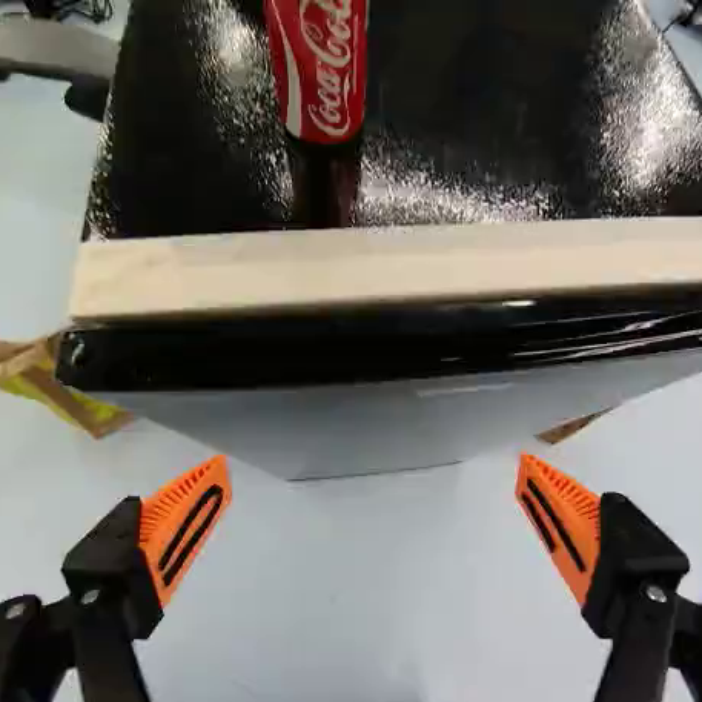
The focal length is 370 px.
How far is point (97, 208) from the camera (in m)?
0.242
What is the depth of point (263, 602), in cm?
85.6
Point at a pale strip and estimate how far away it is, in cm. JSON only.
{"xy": [417, 266], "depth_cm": 22.6}
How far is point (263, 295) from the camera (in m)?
0.216
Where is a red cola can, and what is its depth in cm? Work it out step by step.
Location: (320, 69)
Opposite edges: (274, 72), (366, 72)
Span in the image = 366 − 274 = 92 px
True span ≈ 5.9 cm
Depth = focal length × true span / span in the image = 370 × 5.9 / 92 = 23.7 cm
